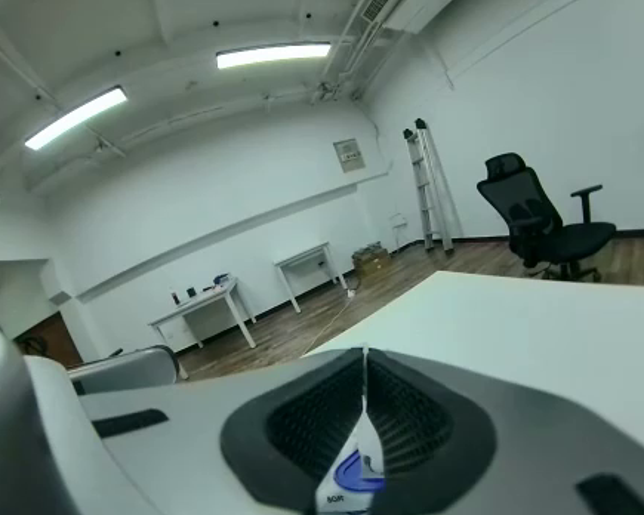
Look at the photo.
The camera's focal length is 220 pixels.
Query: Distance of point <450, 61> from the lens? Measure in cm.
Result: 169.9 cm.
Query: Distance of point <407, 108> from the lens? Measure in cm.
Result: 261.5 cm.
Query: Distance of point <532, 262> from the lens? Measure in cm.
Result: 90.6 cm.
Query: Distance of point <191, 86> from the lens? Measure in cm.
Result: 224.9 cm.
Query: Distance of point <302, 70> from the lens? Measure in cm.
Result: 265.5 cm.
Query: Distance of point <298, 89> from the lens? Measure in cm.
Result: 277.4 cm.
